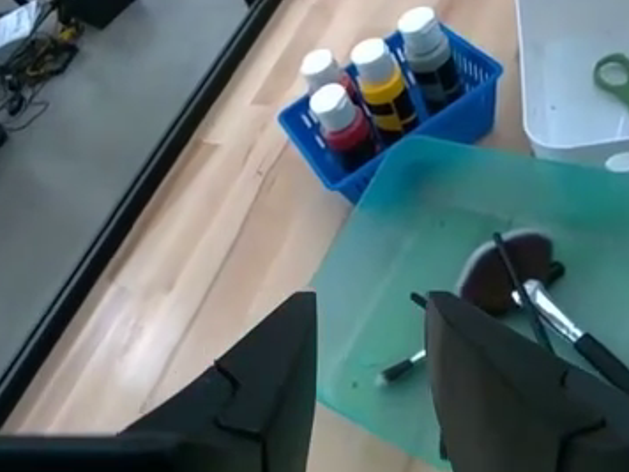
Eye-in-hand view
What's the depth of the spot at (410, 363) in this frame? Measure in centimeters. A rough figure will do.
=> That's 36cm.
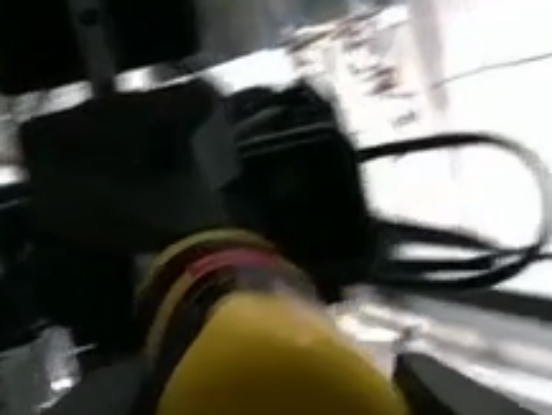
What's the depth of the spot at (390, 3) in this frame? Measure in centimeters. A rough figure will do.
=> That's 278cm.
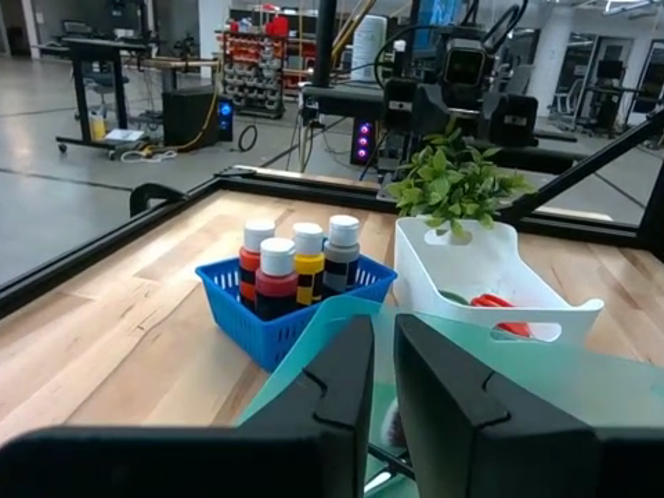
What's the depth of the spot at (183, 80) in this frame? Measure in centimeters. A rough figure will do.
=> That's 533cm.
